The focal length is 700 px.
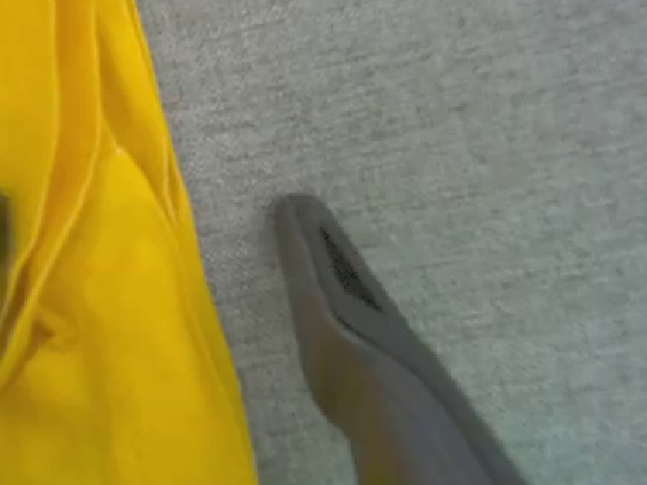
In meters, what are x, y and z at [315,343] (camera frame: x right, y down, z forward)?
(-0.001, 0.012, 0.089)

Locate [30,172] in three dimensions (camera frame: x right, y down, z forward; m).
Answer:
(-0.040, -0.009, 0.092)

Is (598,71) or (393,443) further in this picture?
(598,71)

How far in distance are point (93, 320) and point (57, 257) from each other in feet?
0.033

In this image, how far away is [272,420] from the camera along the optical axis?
99 millimetres

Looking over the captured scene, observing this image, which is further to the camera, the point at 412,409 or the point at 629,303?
the point at 629,303

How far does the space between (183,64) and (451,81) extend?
1.41 inches

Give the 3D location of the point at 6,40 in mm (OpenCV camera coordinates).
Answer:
(-43, -28, 89)

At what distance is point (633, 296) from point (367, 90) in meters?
0.041

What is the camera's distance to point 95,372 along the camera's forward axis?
0.308ft

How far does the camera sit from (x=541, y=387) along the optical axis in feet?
0.326

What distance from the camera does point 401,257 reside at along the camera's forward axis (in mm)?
98

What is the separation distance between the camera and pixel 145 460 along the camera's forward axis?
0.309ft

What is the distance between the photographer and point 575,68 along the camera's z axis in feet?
0.330

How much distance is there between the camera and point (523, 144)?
0.100 meters

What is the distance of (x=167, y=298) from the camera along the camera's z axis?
0.094 meters

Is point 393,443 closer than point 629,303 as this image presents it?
Yes

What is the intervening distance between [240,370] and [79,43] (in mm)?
50

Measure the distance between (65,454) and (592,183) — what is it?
7.8cm

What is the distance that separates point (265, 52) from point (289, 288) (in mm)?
33

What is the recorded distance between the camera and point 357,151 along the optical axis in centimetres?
9.8
